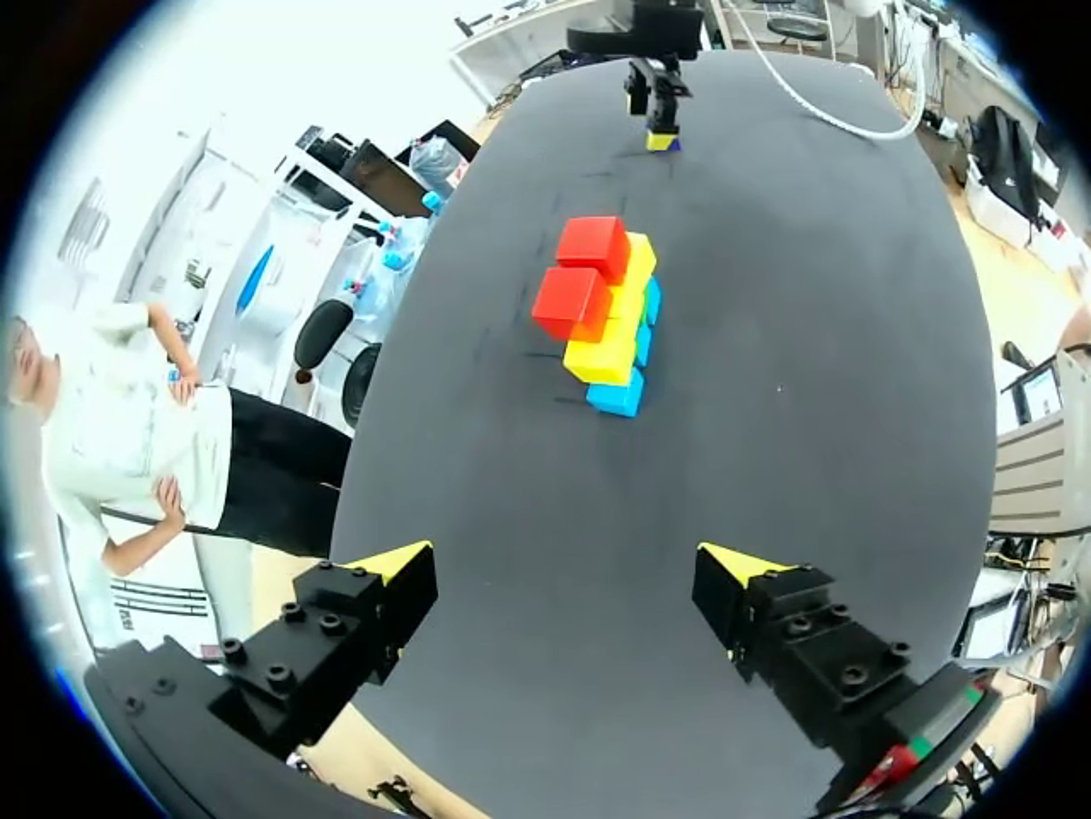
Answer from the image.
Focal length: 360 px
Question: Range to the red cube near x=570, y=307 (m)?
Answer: 0.171

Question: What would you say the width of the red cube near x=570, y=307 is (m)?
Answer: 0.039

